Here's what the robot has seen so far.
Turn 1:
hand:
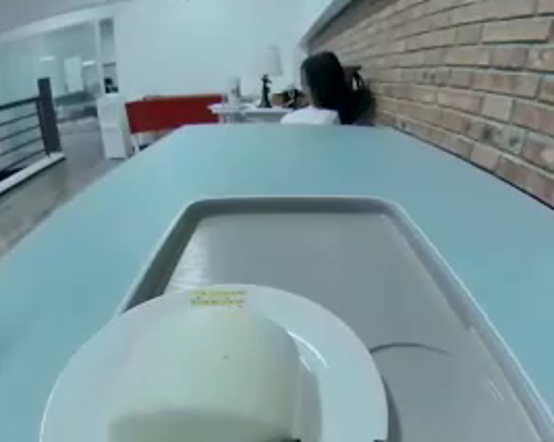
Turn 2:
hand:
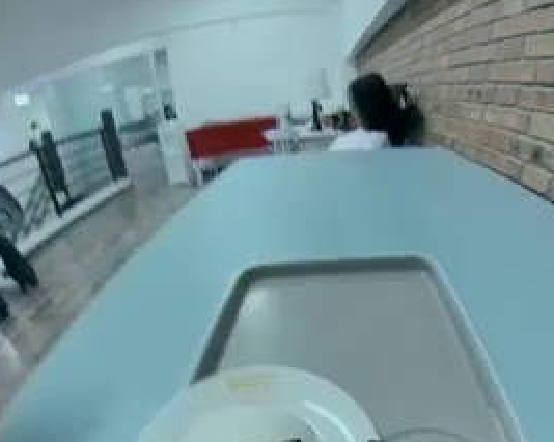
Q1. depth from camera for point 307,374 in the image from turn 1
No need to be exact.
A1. 128mm

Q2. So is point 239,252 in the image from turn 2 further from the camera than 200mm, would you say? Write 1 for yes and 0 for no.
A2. 1

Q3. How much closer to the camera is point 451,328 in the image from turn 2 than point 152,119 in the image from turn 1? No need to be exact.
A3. 3582mm

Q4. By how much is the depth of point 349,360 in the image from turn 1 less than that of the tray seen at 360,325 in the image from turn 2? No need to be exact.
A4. 134mm

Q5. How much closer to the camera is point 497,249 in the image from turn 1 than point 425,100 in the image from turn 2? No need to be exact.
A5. 1066mm

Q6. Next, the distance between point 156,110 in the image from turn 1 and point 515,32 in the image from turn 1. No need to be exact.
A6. 3877mm

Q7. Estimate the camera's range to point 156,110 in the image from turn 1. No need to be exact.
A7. 3787mm

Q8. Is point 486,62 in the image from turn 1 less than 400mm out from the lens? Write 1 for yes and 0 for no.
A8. 0

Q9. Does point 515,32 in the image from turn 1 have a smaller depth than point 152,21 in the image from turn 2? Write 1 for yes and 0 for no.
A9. 1

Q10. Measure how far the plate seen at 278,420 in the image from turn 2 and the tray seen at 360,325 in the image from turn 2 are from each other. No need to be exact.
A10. 119mm

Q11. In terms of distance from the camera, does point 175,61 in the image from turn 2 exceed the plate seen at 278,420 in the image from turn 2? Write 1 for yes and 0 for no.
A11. 1

